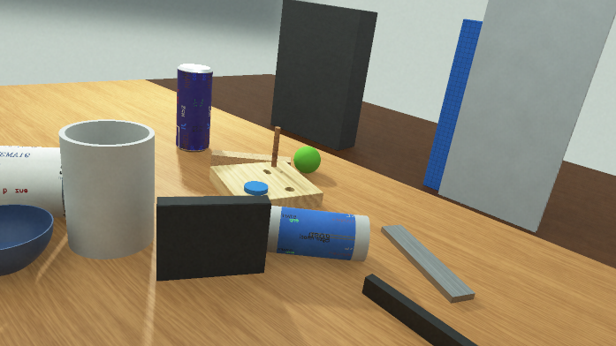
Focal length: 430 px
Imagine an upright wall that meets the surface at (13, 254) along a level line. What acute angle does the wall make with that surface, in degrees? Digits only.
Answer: 9
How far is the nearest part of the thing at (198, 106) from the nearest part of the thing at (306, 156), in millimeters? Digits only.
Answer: 148
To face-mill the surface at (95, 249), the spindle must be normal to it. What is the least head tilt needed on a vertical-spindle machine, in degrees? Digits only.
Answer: 90
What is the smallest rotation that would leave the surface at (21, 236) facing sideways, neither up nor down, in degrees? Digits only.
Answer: 39
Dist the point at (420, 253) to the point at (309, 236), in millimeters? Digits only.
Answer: 135
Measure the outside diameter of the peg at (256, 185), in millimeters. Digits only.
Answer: 30
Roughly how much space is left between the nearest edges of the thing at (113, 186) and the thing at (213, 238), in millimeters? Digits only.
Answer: 36
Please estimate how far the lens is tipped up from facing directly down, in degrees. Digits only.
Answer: 68
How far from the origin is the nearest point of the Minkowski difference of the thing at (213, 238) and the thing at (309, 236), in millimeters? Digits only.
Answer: 4
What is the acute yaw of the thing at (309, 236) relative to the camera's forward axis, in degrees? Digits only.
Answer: 87
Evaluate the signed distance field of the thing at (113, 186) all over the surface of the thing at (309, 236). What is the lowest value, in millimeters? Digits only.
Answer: 66
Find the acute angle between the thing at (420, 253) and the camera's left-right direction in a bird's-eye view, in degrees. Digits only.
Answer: 69
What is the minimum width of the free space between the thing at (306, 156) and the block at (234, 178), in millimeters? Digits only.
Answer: 17
